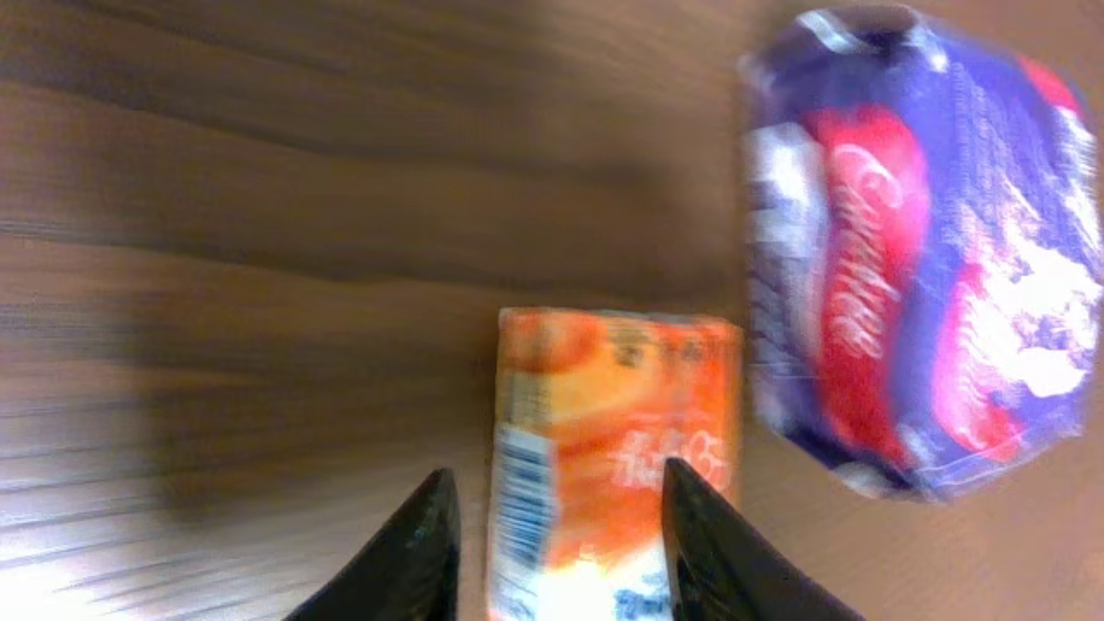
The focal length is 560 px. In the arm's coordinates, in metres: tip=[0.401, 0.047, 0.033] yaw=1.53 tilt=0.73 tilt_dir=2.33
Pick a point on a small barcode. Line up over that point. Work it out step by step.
Small barcode: at (526, 508)
Spot straight below the gripper: (506, 494)
Gap right in the picture ≈ 0.004 m
Gap up in the picture ≈ -0.003 m
Picture right, in the arm's axes = (cos(yaw), sin(yaw)) = (cos(1.53), sin(1.53)) = (0.041, 0.999)
Picture up, in the arm's axes = (-sin(yaw), cos(yaw)) = (-0.999, 0.041)
Move = gap right × picture right + gap up × picture up = 0.004 × (0.041, 0.999) + (-0.003) × (-0.999, 0.041) = (0.003, 0.004) m
New position = tip + move = (0.401, 0.047) + (0.003, 0.004) = (0.404, 0.051) m
Distance to move = √(0.003² + 0.004²) = 0.005 m
Lined up before moving (within 0.02 m)? 0.005 < 0.02, so yes
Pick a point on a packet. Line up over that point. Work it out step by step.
Packet: at (614, 378)
Spot straight below the gripper: (506, 494)
Gap right in the picture ≈ 0.018 m
Gap up in the picture ≈ 0.022 m
Picture right, in the arm's axes = (cos(yaw), sin(yaw)) = (cos(1.53), sin(1.53)) = (0.041, 0.999)
Picture up, in the arm's axes = (-sin(yaw), cos(yaw)) = (-0.999, 0.041)
Move = gap right × picture right + gap up × picture up = 0.018 × (0.041, 0.999) + 0.022 × (-0.999, 0.041) = (-0.021, 0.019) m
New position = tip + move = (0.401, 0.047) + (-0.021, 0.019) = (0.380, 0.066) m
Distance to move = √((-0.021)² + 0.019²) = 0.028 m
Lined up before moving (within 0.02 m)? 0.028 ≥ 0.02, so no
